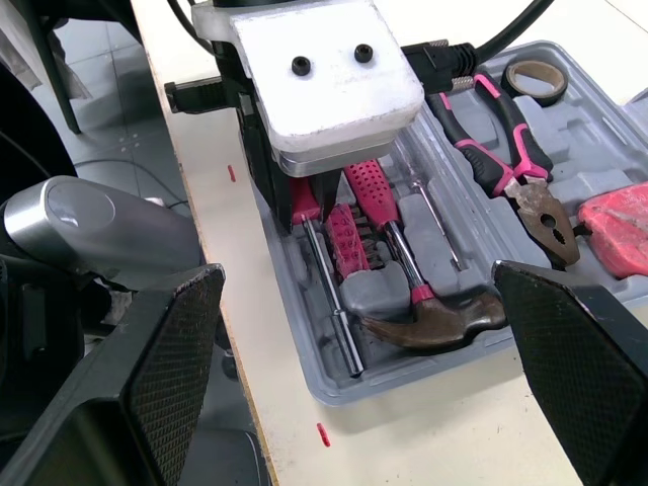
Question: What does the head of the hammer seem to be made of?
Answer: It seems to be made of metal.

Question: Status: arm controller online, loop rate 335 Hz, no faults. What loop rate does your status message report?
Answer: The reported loop rate is 335 Hz.

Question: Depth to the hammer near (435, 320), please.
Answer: 20.6 centimeters

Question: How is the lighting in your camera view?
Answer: Bright, with a washed-out tabletop.

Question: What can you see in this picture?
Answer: I see an open grey tool case on a pale table, holding pink-handled tools such as a hammer and pliers, with black gripper parts around the edges of the view.

